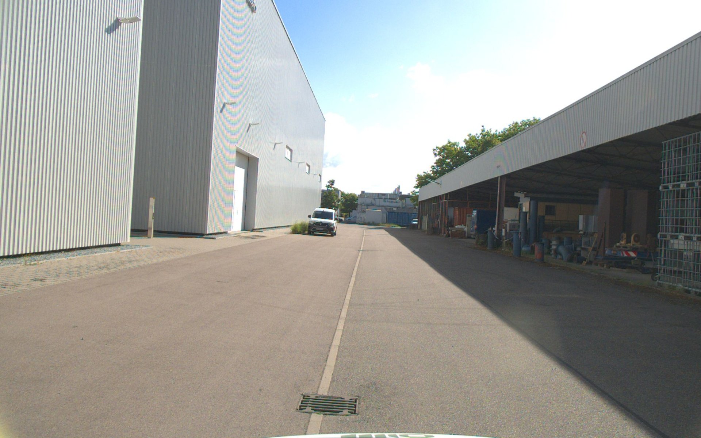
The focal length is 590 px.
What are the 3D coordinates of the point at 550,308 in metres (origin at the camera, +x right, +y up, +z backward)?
(3.44, -1.57, -10.44)

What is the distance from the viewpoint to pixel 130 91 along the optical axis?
17.0 metres

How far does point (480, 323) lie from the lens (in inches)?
343

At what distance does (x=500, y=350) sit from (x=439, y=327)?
149 centimetres

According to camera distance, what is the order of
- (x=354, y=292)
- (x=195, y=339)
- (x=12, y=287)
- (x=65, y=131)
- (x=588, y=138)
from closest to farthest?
(x=195, y=339), (x=12, y=287), (x=354, y=292), (x=65, y=131), (x=588, y=138)

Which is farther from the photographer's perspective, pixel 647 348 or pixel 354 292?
pixel 354 292

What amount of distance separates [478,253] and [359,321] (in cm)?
1878

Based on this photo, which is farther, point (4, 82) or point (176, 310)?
point (4, 82)

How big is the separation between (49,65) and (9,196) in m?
3.00

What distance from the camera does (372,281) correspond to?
1433 cm

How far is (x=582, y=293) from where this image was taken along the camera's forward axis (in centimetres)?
1312

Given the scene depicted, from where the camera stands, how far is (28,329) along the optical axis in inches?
258

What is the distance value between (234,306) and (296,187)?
48258mm

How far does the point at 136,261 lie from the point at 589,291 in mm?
10599

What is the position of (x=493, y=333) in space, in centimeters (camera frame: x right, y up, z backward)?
(186, -153, -800)

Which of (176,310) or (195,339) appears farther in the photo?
(176,310)

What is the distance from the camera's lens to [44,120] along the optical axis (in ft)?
41.5

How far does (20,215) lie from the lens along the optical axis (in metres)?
12.0

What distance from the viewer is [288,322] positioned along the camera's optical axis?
844 centimetres

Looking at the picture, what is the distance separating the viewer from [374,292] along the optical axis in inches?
483

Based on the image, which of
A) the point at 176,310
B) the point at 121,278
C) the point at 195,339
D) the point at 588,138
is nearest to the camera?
the point at 195,339

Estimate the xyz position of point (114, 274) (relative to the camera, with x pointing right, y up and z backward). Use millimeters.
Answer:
(-4727, -1101, -11536)

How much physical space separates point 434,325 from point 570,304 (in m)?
3.87
